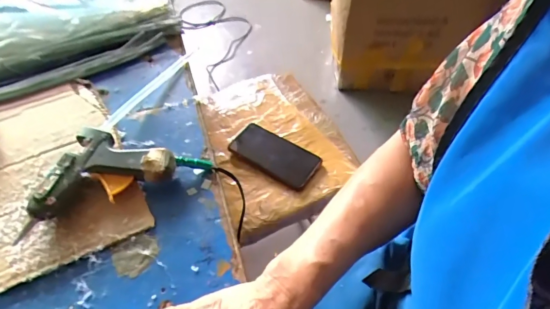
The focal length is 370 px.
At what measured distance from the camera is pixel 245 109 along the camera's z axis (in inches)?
30.50

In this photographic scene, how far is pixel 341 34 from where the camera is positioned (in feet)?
4.091

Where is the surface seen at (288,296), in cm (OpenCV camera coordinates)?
(1.0, 11.1, 28.7)

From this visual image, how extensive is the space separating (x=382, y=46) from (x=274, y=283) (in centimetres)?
117.3

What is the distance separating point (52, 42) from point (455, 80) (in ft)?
1.736

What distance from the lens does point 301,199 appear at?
62.7 cm

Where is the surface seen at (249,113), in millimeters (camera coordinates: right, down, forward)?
(-53, -86, 769)

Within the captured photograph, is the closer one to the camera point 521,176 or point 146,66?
point 521,176

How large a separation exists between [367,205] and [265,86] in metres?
0.525

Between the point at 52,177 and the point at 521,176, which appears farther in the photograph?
the point at 52,177

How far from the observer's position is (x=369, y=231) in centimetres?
33.2

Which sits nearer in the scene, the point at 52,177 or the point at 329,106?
the point at 52,177

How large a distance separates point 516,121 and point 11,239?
0.423 m

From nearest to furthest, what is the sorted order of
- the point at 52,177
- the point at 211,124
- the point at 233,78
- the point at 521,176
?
1. the point at 521,176
2. the point at 52,177
3. the point at 211,124
4. the point at 233,78

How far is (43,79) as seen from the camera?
19.61 inches

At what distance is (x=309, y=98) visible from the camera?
78.3 centimetres

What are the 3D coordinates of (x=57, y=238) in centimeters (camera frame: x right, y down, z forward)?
(-20.8, 8.1, 34.9)

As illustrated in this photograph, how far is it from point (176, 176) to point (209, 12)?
1774mm

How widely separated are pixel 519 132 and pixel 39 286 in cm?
38.8

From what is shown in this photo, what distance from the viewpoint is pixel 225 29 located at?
5.741ft

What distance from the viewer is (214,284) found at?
330 millimetres

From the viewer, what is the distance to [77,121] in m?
0.448

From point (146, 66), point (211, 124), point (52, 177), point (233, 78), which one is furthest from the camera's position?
point (233, 78)
